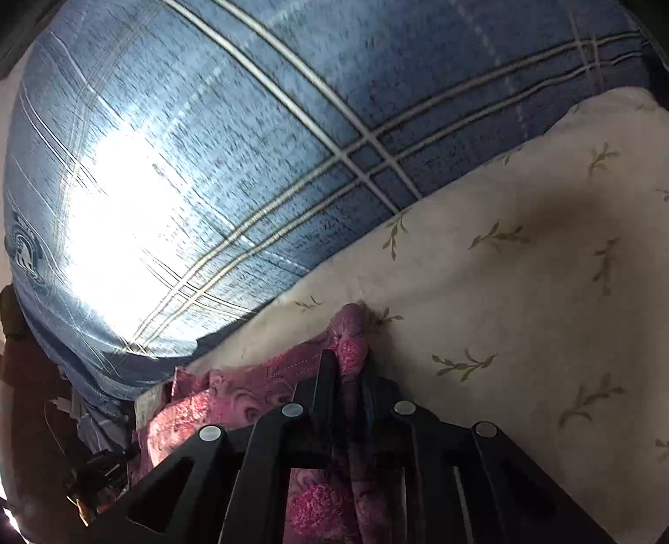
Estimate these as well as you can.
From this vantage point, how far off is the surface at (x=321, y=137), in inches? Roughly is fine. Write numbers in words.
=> Five inches
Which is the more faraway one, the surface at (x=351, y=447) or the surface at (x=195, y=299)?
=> The surface at (x=195, y=299)
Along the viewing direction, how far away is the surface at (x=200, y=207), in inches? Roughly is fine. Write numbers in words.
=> Five inches
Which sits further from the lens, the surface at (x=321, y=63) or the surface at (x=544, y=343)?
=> The surface at (x=321, y=63)
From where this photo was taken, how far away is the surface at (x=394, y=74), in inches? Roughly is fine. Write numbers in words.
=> Four inches
